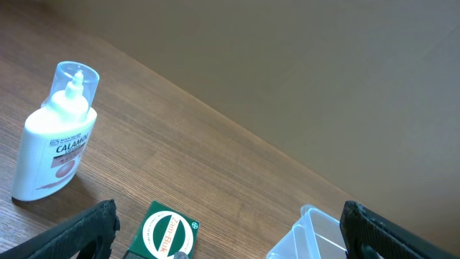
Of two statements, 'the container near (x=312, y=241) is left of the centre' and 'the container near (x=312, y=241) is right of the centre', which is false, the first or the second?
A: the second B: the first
B
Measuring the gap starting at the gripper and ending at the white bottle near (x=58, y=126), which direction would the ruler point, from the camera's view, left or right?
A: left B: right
A
